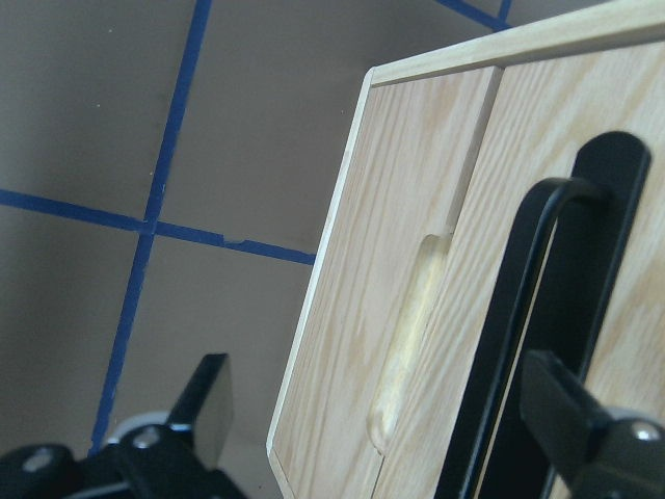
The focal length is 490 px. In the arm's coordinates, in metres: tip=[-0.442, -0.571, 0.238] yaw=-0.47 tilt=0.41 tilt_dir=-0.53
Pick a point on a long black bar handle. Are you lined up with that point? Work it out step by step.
Long black bar handle: pixel (509, 343)
Going straight down, the gripper lands at: (236, 235)
Gap right in the picture ≈ 0.044 m
Gap up in the picture ≈ 0.004 m
Picture right, in the arm's axes = (cos(yaw), sin(yaw)) = (cos(-0.47), sin(-0.47)) = (0.892, -0.453)
Picture up, in the arm's axes = (-sin(yaw), cos(yaw)) = (0.453, 0.892)
Move = gap right × picture right + gap up × picture up = 0.044 × (0.892, -0.453) + 0.004 × (0.453, 0.892) = (0.041, -0.016) m
Goal = tip + move = (-0.442, -0.571) + (0.041, -0.016) = (-0.401, -0.587) m
Length of the move = √(0.041² + (-0.016)²) = 0.044 m
Lined up (within 0.02 m)? 0.044 ≥ 0.02, so no
